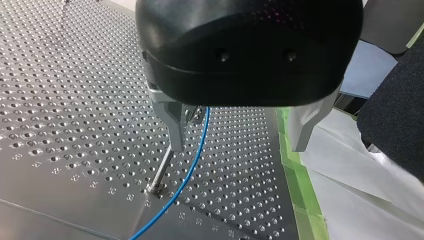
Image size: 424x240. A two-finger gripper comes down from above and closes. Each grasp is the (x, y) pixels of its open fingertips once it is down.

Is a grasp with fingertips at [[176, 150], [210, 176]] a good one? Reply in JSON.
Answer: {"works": true}

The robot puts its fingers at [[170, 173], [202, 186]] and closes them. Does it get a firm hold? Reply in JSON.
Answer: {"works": true}

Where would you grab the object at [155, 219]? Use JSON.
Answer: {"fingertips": [[178, 173], [196, 183]]}

